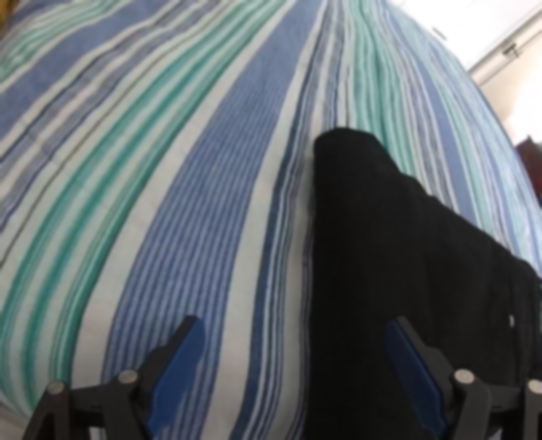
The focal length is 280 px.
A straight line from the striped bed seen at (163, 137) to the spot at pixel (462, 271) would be twenty-four centimetres long.
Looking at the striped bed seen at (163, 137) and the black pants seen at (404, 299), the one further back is the striped bed.
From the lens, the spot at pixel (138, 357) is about eleven centimetres away.
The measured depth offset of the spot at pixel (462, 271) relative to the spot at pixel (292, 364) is three centimetres.
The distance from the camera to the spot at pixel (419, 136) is thirty-six centimetres.
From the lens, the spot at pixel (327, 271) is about fifteen centimetres away.
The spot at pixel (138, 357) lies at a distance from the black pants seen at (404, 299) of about fifteen centimetres.
